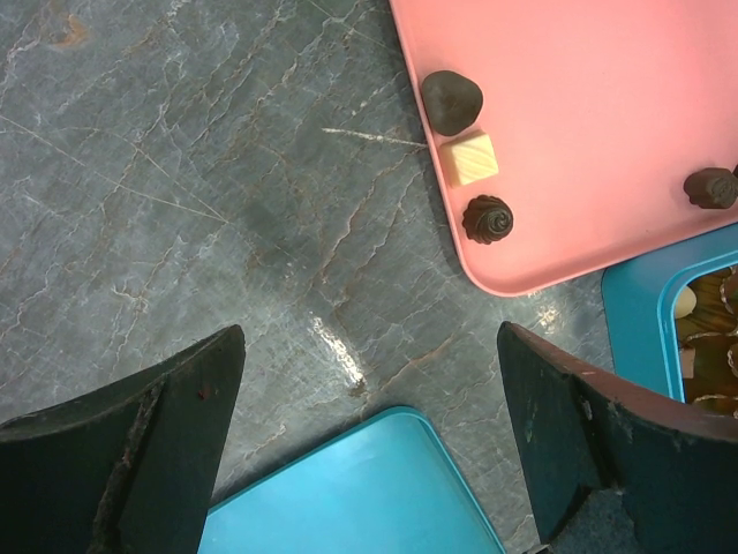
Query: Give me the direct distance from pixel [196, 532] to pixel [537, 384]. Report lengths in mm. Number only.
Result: 92
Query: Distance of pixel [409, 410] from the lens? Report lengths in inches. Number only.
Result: 11.5
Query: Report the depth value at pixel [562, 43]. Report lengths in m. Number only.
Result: 0.257
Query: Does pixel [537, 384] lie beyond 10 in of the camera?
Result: no
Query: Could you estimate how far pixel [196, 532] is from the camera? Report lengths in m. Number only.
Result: 0.110
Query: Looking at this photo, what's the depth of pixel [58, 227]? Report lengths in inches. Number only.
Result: 9.8
